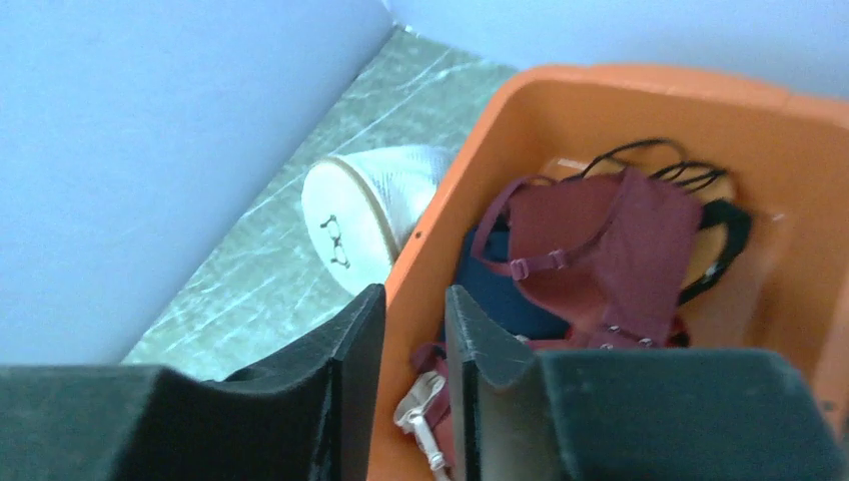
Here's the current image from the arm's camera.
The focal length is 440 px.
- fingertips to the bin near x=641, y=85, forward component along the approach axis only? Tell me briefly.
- I'd say 225 mm.
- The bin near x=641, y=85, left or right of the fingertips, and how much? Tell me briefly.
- About 167 mm to the right, I think.
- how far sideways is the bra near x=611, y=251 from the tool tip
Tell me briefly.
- 135 mm to the right, approximately.
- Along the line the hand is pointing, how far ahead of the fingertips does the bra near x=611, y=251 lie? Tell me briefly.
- Around 114 mm forward.
